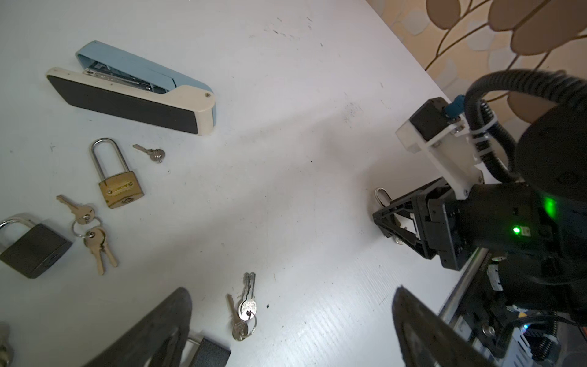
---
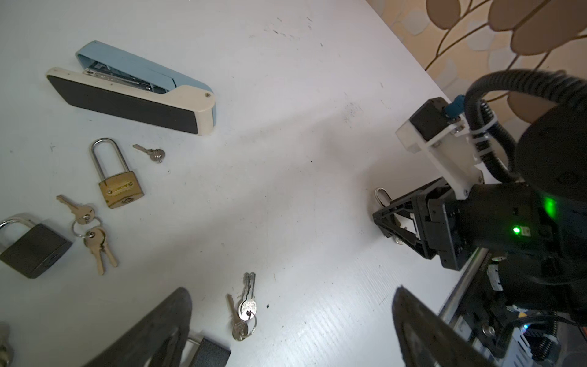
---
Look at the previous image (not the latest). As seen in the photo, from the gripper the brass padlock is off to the left.
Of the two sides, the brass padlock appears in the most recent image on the left.
